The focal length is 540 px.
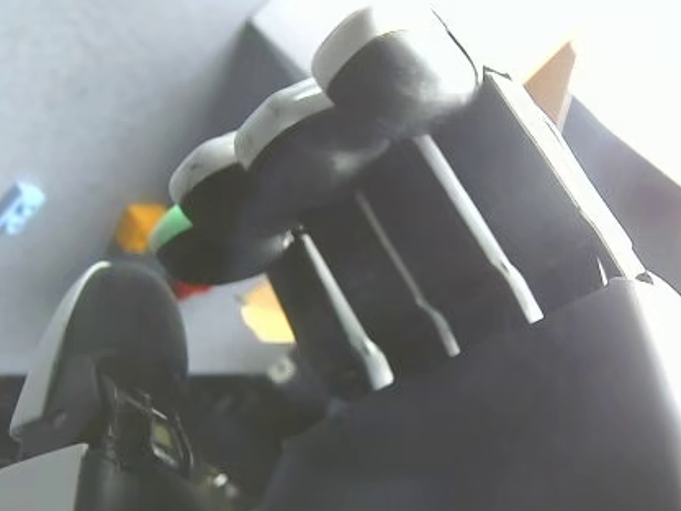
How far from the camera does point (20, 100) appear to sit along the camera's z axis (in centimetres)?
31.6

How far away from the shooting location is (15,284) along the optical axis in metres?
0.413

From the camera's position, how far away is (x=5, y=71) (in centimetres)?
29.8

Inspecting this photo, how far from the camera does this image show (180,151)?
1.395 feet

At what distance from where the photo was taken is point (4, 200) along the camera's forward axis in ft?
1.156

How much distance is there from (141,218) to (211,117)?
95mm

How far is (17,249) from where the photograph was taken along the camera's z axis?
39.1 cm

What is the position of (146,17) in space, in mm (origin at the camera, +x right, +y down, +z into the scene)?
(-112, -138, 329)

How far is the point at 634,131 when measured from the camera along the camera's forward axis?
0.586m

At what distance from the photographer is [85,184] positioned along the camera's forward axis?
38.9 centimetres

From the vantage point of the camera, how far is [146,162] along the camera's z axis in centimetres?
41.3

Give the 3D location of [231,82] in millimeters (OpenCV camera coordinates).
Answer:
(-79, -126, 409)

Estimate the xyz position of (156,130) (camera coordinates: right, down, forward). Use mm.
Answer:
(-128, -88, 395)
